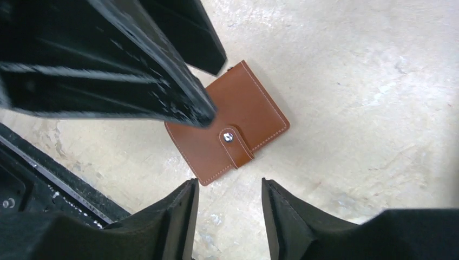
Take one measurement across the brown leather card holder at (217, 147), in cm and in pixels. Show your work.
Real span ≈ 10.4 cm
Edges: (183, 156), (268, 94)
Span in pixels = √((268 - 183)² + (156 - 94)²) = 105 px
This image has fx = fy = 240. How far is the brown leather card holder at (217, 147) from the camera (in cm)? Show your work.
Depth = focal length × real span / span in pixels = 240 × 10.4 / 105 = 23.8 cm
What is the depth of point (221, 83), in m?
0.23
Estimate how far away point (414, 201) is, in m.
0.19
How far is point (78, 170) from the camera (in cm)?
29.5
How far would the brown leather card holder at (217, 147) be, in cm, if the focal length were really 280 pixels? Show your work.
Depth = focal length × real span / span in pixels = 280 × 10.4 / 105 = 27.7 cm
